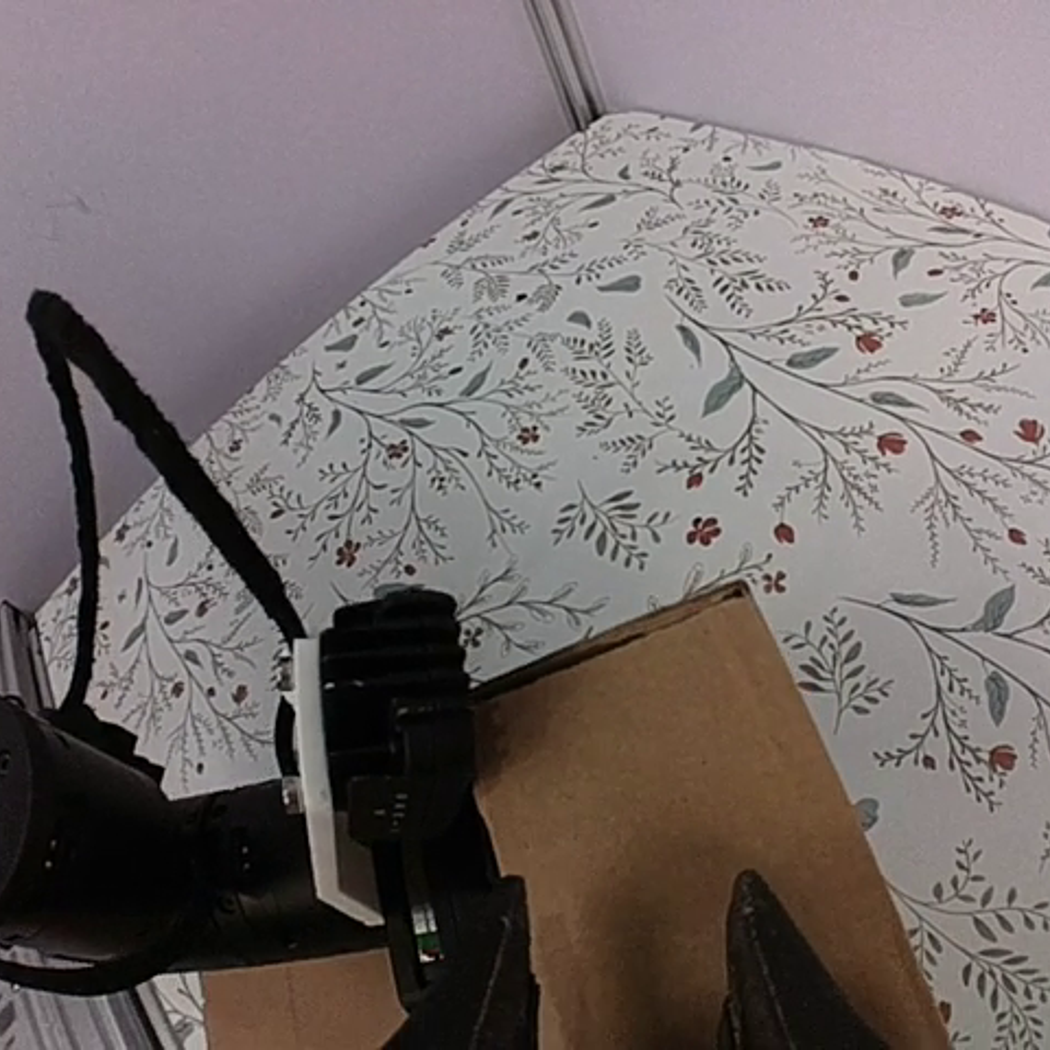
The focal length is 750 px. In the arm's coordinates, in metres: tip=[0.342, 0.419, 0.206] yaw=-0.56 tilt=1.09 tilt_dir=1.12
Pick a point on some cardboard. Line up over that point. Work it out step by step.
Cardboard: pixel (655, 764)
Where the gripper would land: (649, 917)
Gap right in the picture ~ 0.002 m
Gap up in the picture ~ 0.026 m
Picture right, in the arm's axes = (cos(yaw), sin(yaw)) = (cos(-0.56), sin(-0.56)) = (0.847, -0.531)
Picture up, in the arm's axes = (-sin(yaw), cos(yaw)) = (0.531, 0.847)
Move = gap right * picture right + gap up * picture up = 0.002 * (0.847, -0.531) + 0.026 * (0.531, 0.847) = (0.015, 0.021) m
New position = tip + move = (0.342, 0.419) + (0.015, 0.021) = (0.357, 0.440) m
Distance to move = sqrt(0.015**2 + 0.021**2) = 0.026 m
Lined up to begin with (within 0.02 m)? 0.026 >= 0.02, so no
